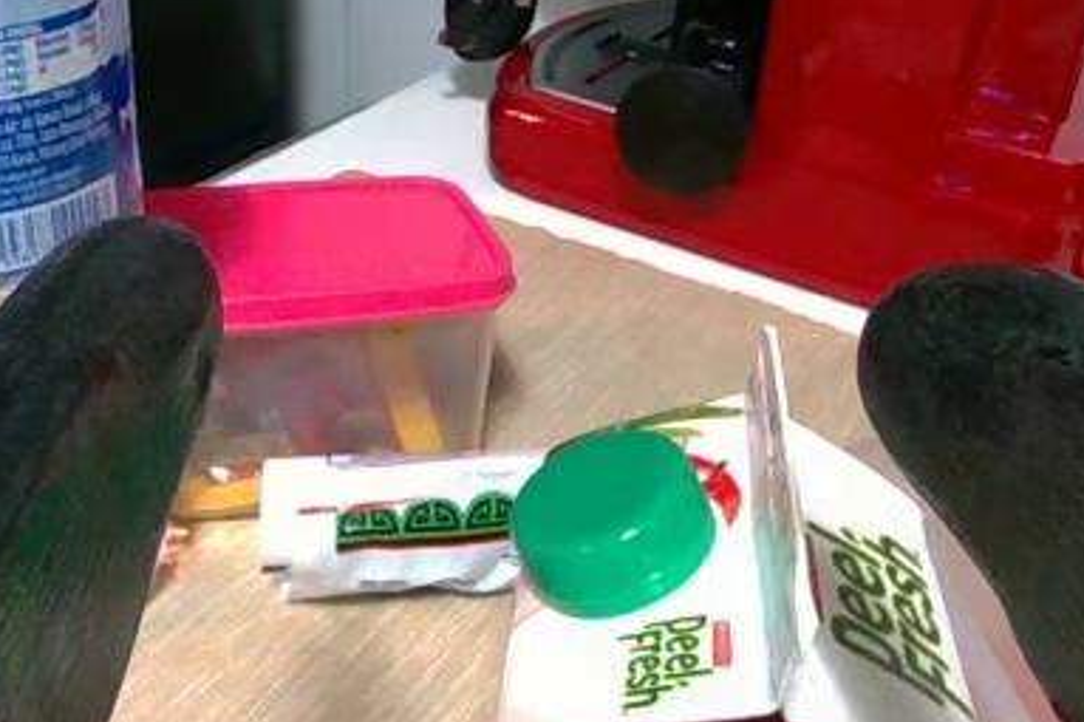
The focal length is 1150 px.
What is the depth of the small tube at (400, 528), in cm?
25.4
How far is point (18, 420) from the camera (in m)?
0.067
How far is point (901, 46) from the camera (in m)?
0.374
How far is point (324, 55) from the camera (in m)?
0.728
